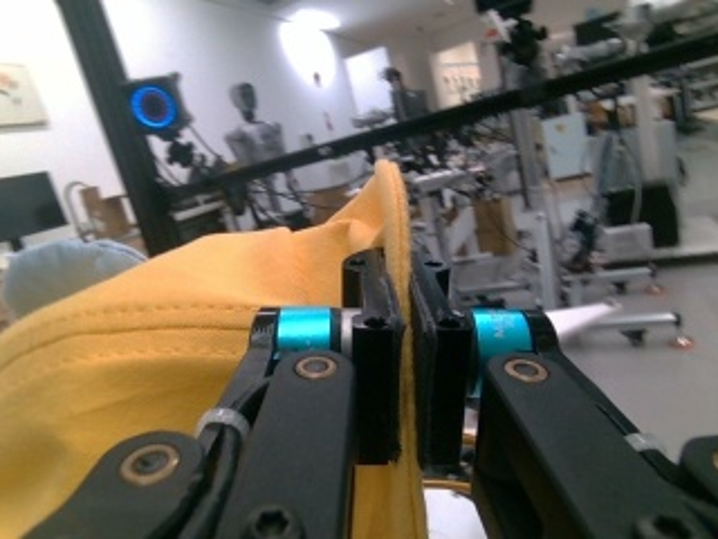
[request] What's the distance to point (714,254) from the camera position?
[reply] I'd estimate 2.54 m.
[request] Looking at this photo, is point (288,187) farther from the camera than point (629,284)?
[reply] Yes
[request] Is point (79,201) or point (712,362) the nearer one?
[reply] Point (712,362) is nearer.
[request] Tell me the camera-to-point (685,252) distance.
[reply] It's roughly 2.48 m from the lens.
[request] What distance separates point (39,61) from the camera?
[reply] That's 3.37 m.
